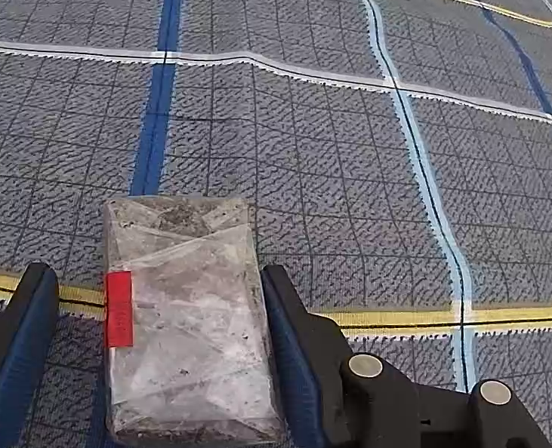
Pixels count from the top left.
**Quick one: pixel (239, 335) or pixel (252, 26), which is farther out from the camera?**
Pixel (252, 26)

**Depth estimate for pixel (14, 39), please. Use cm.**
16.9 cm

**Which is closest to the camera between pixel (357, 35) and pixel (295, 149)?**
Pixel (295, 149)

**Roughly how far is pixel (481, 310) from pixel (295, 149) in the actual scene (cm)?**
8.8 cm

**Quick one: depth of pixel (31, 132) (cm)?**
14.6 cm

